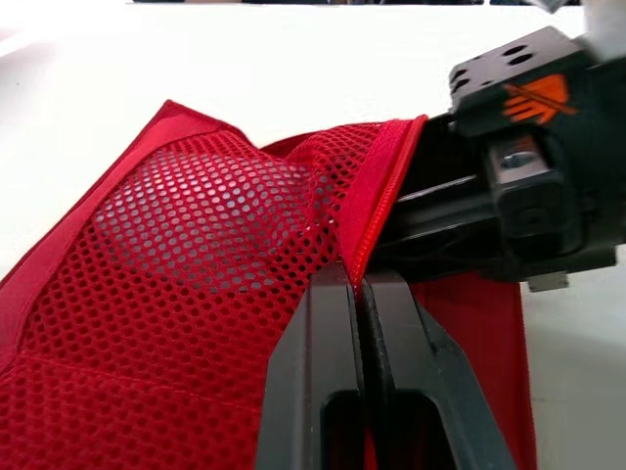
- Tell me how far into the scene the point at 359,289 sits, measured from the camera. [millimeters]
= 85
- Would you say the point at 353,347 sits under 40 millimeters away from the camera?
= No
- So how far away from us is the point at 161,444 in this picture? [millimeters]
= 91
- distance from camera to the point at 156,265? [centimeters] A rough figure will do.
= 12
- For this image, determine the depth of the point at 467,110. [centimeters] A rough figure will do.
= 9
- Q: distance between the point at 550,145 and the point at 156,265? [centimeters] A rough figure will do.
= 11
